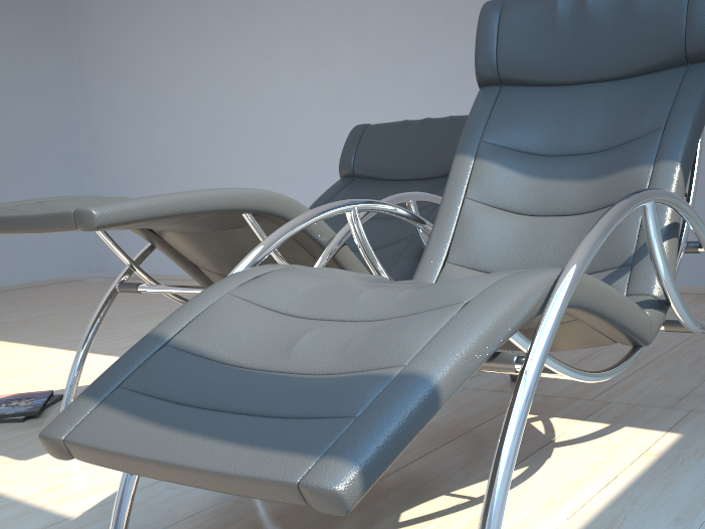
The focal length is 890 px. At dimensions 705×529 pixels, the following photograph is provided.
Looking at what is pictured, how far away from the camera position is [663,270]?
1865 mm

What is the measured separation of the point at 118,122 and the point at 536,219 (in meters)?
5.65

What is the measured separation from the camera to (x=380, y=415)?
119 cm

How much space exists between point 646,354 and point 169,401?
2335 mm

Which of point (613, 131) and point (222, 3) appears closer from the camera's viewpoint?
point (613, 131)

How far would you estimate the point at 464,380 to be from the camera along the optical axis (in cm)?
128

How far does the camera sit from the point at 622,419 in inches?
97.8

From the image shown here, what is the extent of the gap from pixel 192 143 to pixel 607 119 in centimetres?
492

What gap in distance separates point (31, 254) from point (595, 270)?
19.8 ft

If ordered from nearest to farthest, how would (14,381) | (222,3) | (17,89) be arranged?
(14,381) → (222,3) → (17,89)

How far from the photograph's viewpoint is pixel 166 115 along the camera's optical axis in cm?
704

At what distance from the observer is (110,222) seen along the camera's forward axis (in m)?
2.02

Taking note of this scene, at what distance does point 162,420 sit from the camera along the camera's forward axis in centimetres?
140

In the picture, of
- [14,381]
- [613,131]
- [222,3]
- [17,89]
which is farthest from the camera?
[17,89]

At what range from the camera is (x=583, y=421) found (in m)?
2.49

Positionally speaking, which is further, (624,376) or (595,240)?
(624,376)

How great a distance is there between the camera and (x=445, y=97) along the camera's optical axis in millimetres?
5542

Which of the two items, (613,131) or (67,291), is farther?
(67,291)

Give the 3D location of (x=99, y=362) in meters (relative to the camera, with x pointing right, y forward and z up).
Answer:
(-1.08, 3.89, -0.42)

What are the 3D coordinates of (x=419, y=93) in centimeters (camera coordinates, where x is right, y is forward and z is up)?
(43, 565, 108)

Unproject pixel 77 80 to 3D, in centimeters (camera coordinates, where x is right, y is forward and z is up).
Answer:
(-227, 761, 152)

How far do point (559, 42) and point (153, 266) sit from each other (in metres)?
5.30

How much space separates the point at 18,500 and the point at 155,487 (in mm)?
319
